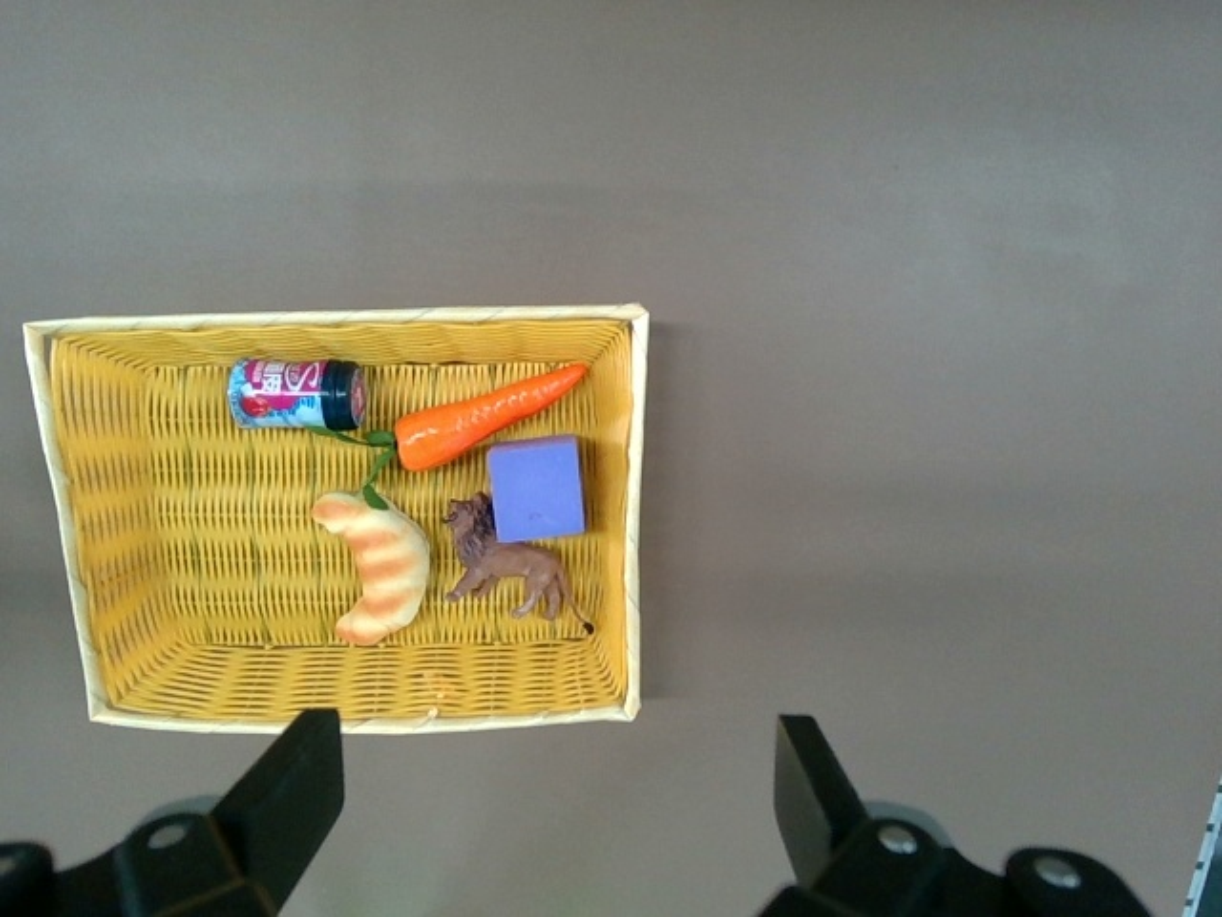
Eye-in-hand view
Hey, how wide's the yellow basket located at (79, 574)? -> Approximately 15.2 in
